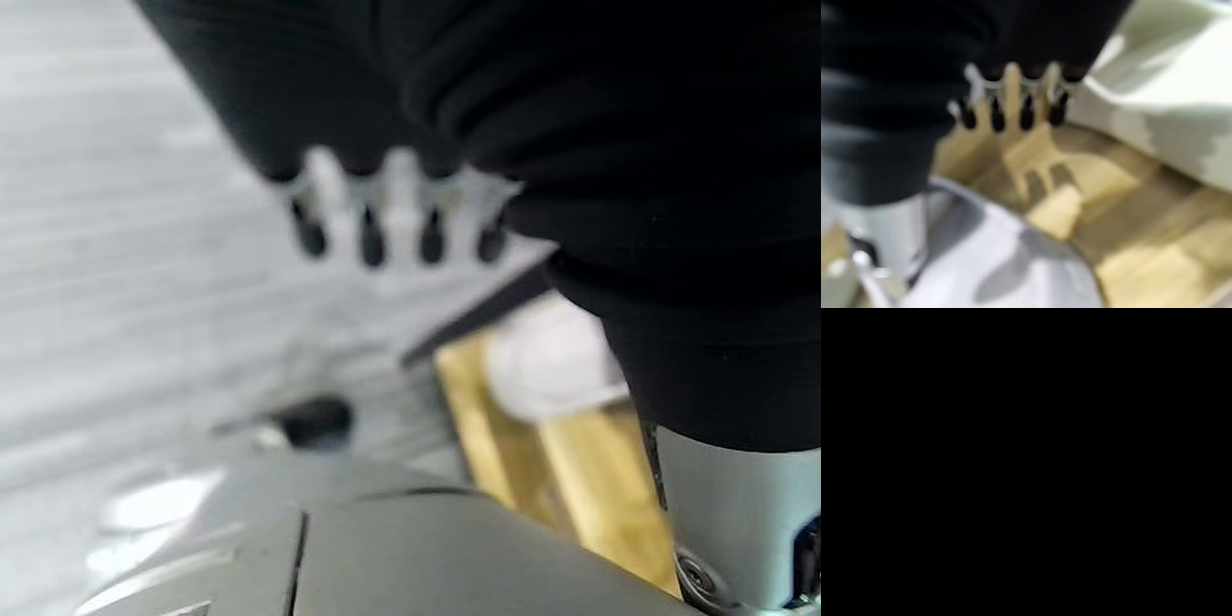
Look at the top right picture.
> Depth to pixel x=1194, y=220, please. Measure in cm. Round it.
15 centimetres
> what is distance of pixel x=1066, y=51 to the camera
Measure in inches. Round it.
3 inches
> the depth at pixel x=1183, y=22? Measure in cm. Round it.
16 centimetres
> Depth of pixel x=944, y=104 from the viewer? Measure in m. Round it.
0.07 metres
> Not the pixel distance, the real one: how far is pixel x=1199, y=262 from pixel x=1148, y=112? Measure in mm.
115 millimetres
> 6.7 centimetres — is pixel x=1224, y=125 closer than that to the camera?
no
